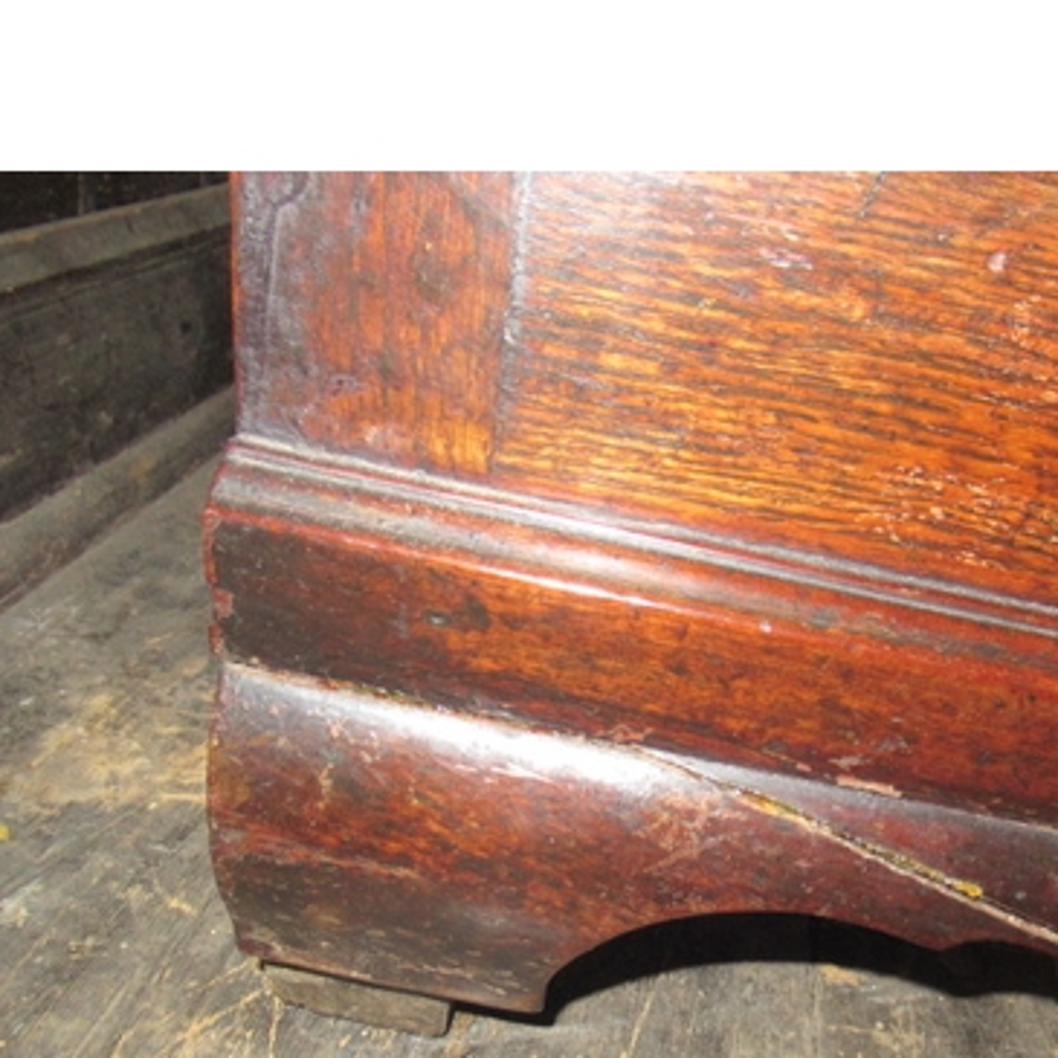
The small wooden block under foot appears at a camera distance of 30.0cm.
The surface at (x=36, y=604) appears at a camera distance of 43.4cm.
The surface at (x=821, y=227) appears at a camera distance of 21.1cm.
The surface at (x=795, y=442) appears at a camera distance of 22.8cm.
The surface at (x=1027, y=656) appears at a camera distance of 23.9cm.
The real-world distance between the surface at (x=36, y=604) and the small wooden block under foot at (x=357, y=1001) is approximately 22.1cm.
A string stretched from the surface at (x=821, y=227) to the surface at (x=1027, y=656) would measure 8.4cm.
